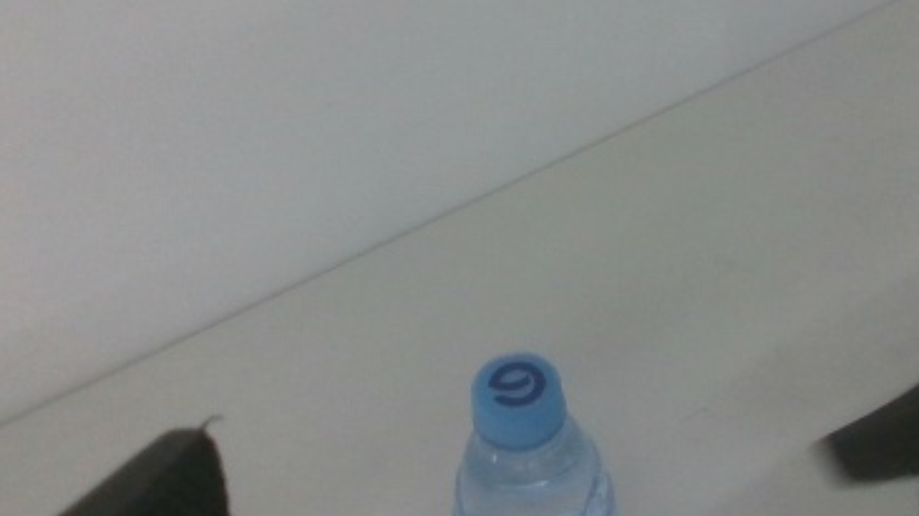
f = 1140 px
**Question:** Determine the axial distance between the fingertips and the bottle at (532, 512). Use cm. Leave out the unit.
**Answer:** 22.4

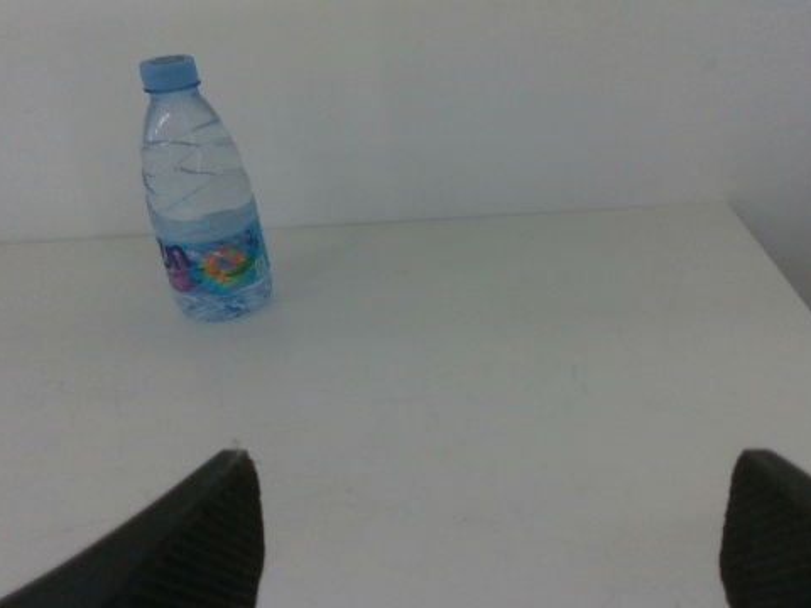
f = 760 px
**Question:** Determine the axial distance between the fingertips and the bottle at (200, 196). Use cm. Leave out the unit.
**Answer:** 36.8

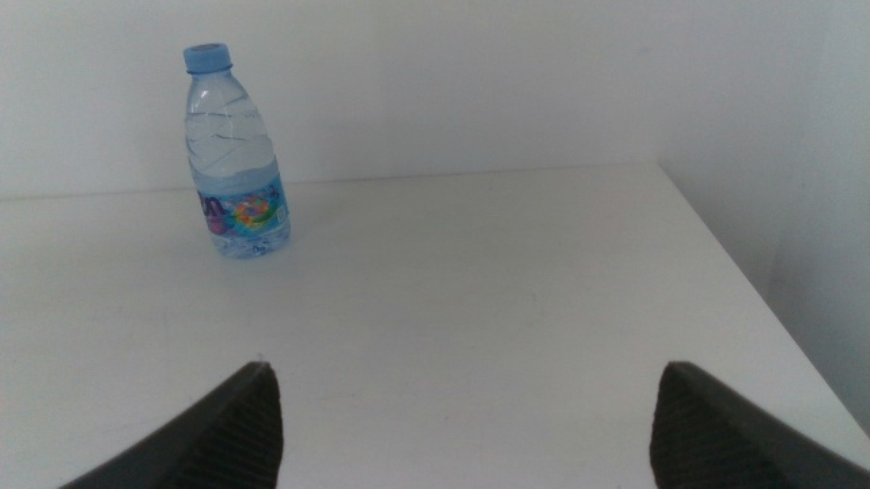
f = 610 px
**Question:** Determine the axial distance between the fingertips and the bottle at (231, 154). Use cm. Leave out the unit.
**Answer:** 36.8

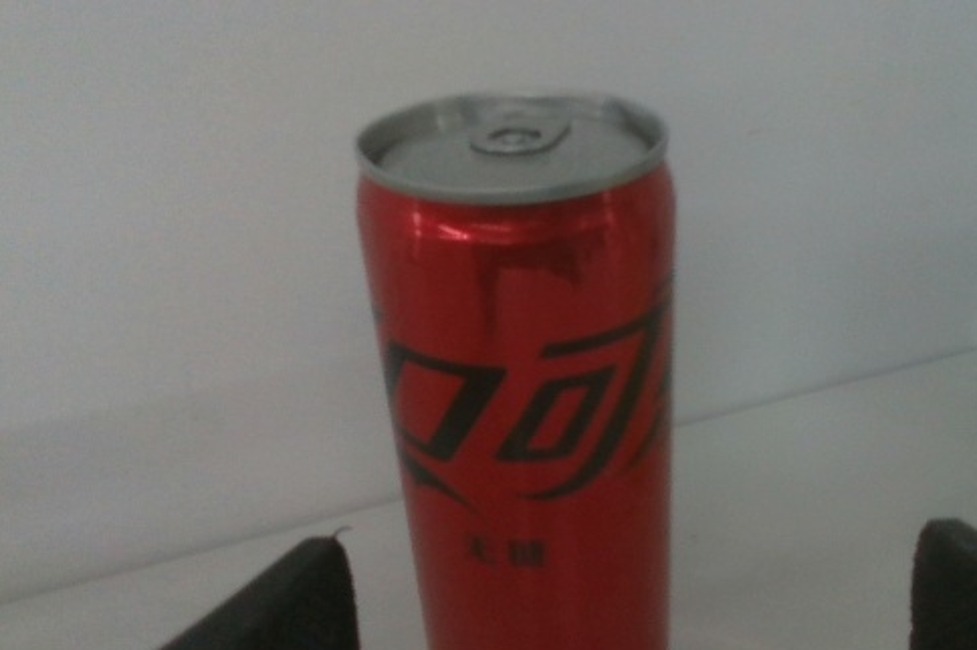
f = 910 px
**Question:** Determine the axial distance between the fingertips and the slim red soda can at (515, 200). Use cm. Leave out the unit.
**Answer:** 3.6

